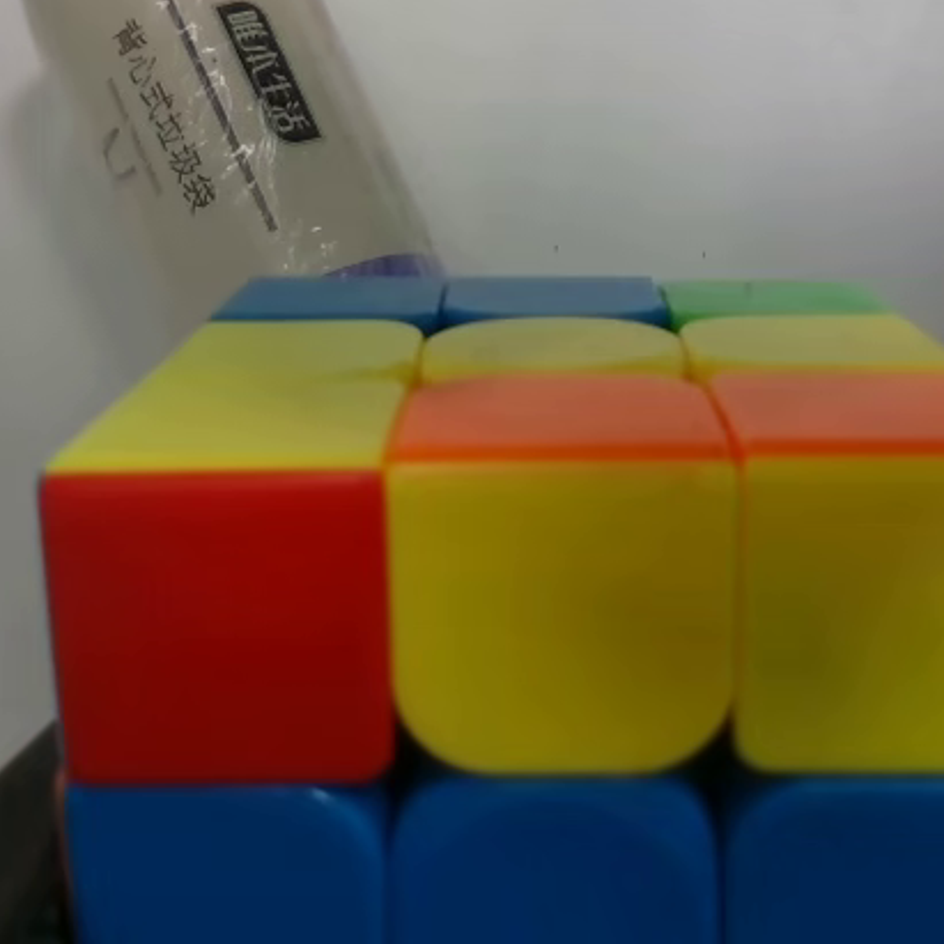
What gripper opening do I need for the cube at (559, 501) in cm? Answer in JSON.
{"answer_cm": 1.8}
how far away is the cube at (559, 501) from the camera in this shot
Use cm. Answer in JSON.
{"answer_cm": 7.2}
